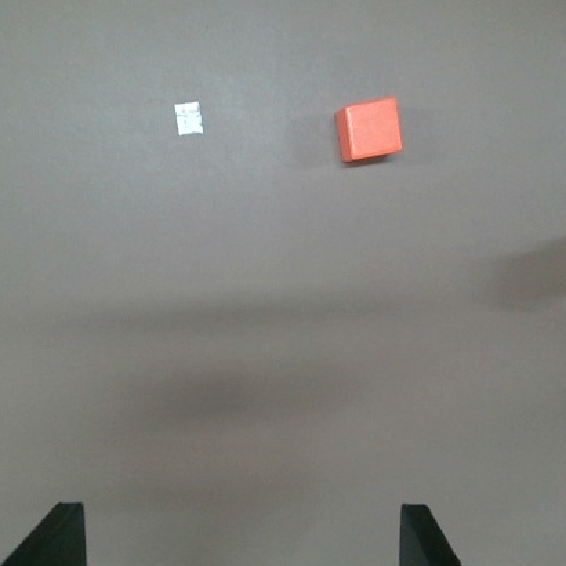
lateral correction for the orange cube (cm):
9.7 to the right
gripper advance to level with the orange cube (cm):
35.8
